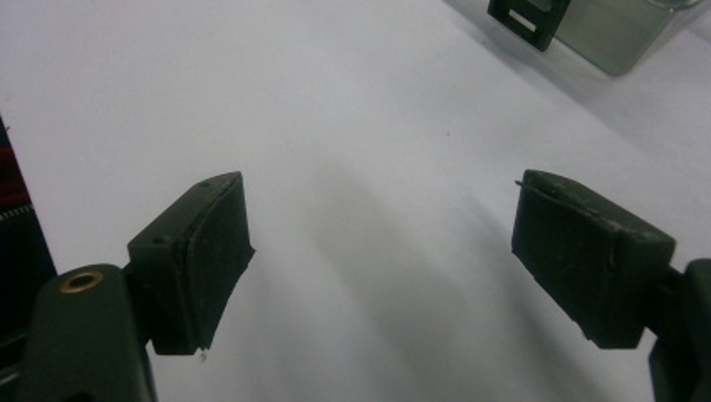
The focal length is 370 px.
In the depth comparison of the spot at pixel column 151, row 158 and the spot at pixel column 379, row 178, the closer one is the spot at pixel column 379, row 178.
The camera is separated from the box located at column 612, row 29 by 11.7cm.
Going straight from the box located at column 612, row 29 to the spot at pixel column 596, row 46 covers 0.8cm.
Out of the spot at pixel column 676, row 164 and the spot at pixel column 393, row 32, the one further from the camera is the spot at pixel column 393, row 32.
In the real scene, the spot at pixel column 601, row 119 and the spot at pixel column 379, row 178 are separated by 7.8cm, point to point.
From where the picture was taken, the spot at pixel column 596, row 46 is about 12.5cm away.
